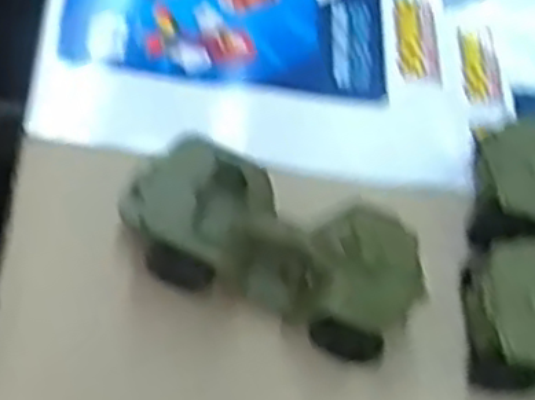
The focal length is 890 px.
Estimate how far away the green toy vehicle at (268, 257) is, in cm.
56.4
